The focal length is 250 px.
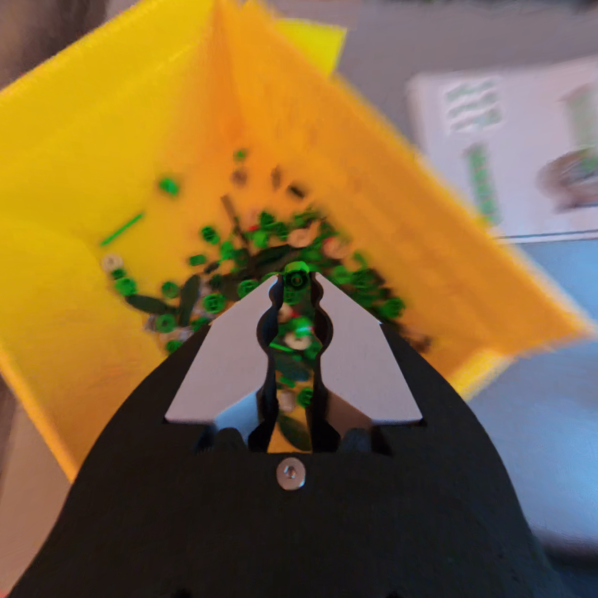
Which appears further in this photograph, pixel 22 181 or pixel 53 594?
pixel 22 181

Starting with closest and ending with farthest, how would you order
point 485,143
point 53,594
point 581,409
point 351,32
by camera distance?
point 53,594, point 581,409, point 485,143, point 351,32

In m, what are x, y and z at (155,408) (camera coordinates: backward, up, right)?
(-0.067, -0.029, -0.038)

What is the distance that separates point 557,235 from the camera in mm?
221

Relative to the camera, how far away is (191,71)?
177 mm

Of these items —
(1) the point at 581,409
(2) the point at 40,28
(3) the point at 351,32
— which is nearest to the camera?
(1) the point at 581,409

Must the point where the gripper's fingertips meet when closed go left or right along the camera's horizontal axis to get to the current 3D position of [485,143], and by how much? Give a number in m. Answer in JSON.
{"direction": "right", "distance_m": 0.176}

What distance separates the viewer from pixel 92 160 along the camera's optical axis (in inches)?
6.99

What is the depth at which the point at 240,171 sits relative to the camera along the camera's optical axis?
0.232 metres

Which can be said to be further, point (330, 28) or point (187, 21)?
point (330, 28)

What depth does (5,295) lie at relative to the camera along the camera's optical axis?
0.132 m

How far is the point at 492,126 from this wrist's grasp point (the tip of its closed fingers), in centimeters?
25.3

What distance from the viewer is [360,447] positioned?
0.057 meters

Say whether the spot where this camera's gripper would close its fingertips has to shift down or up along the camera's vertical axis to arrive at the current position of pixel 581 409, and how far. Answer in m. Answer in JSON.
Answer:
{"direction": "down", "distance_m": 0.103}

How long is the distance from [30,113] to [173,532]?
0.218 metres

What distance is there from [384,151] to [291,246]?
0.335ft

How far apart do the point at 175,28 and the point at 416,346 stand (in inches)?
10.63

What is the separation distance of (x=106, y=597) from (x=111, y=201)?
0.813ft

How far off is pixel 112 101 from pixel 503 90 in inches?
13.26

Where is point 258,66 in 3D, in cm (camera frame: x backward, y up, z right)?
(-17.2, 15.9, -2.8)

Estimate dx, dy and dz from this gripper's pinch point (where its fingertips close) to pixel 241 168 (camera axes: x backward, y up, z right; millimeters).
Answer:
(-81, 107, -53)

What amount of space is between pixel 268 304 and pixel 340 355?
1.54 inches

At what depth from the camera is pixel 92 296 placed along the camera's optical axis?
7.37 inches

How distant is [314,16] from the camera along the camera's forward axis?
26.1cm

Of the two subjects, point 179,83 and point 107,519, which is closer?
point 107,519

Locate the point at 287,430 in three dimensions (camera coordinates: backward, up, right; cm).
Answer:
(-19.4, -10.2, -0.9)

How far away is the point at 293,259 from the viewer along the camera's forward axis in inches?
8.40
